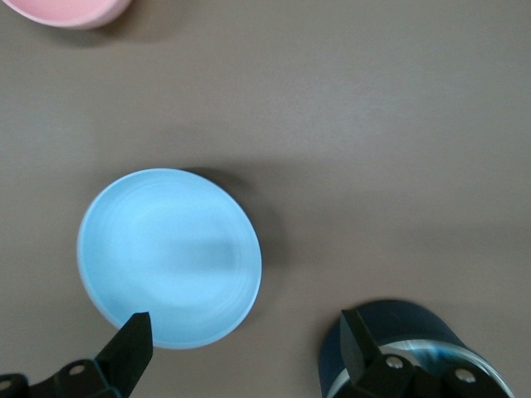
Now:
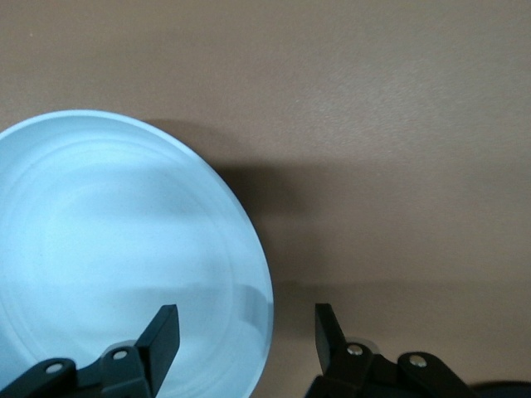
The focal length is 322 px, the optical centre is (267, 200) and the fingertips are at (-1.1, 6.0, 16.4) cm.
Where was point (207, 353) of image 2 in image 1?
[226, 288]
